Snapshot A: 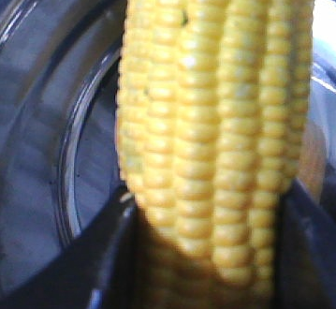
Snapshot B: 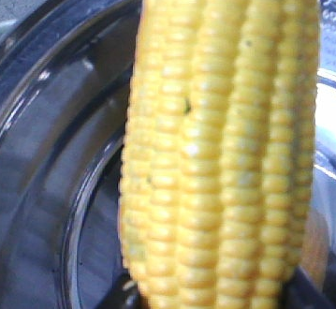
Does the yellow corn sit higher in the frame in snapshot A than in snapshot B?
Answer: yes
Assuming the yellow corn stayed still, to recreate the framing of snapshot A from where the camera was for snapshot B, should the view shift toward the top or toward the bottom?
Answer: toward the bottom
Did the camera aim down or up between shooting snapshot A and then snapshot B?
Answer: up
